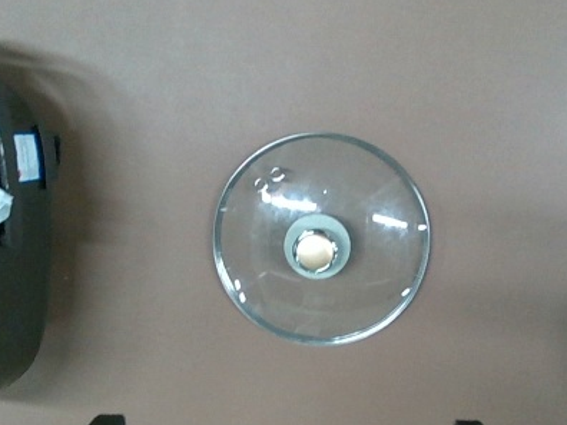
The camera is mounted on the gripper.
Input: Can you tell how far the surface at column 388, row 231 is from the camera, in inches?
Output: Approx. 23.9 inches.
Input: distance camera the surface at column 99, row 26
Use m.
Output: Approx. 0.618 metres.
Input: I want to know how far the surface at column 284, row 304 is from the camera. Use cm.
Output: Approx. 63.1 centimetres.
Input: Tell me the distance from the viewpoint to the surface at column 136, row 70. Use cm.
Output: Approx. 62.0 centimetres.
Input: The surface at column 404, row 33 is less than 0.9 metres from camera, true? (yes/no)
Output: Yes.
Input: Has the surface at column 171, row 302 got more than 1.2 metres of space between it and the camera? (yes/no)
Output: No.
